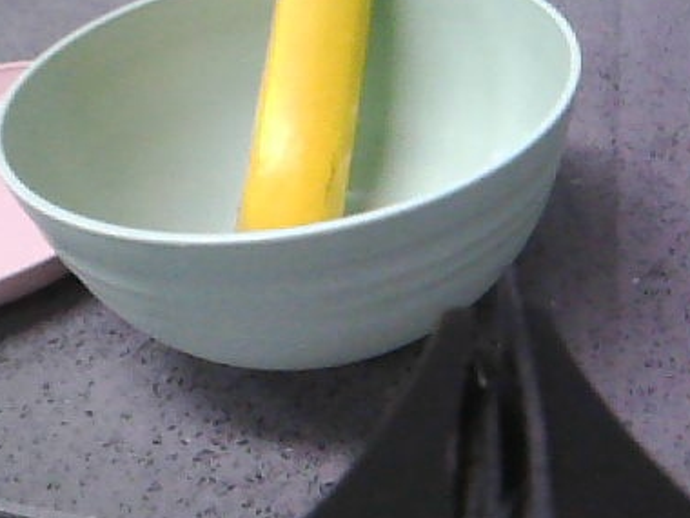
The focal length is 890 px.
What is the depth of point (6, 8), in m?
0.632
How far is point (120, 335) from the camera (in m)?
0.344
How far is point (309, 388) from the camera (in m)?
0.316
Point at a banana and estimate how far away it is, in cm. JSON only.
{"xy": [315, 57], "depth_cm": 34.7}
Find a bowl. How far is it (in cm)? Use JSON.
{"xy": [126, 126], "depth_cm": 36.0}
